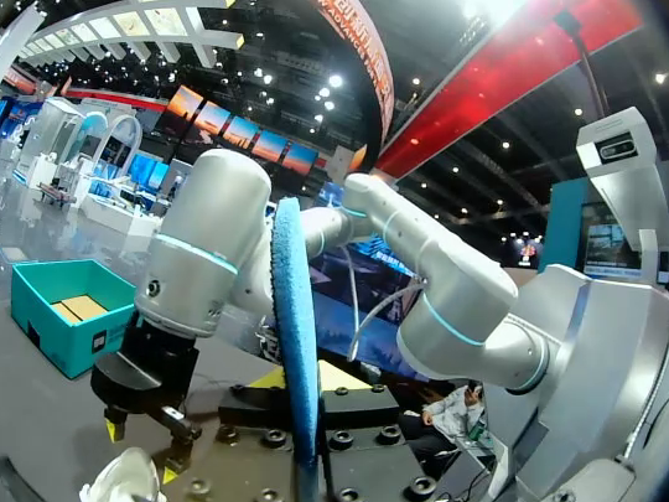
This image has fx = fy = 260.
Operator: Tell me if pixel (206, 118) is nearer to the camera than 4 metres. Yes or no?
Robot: No
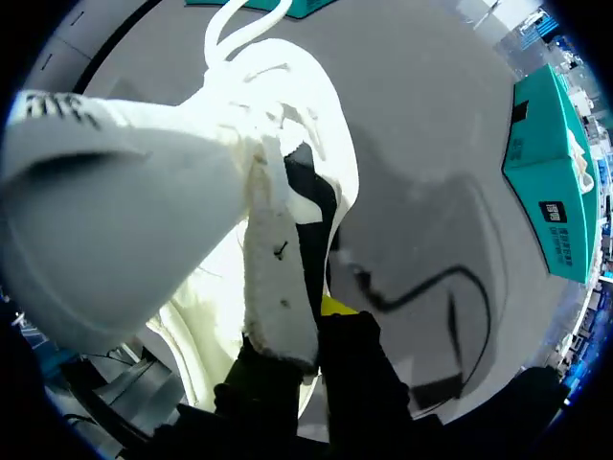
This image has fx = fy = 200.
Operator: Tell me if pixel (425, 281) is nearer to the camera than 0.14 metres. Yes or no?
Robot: No
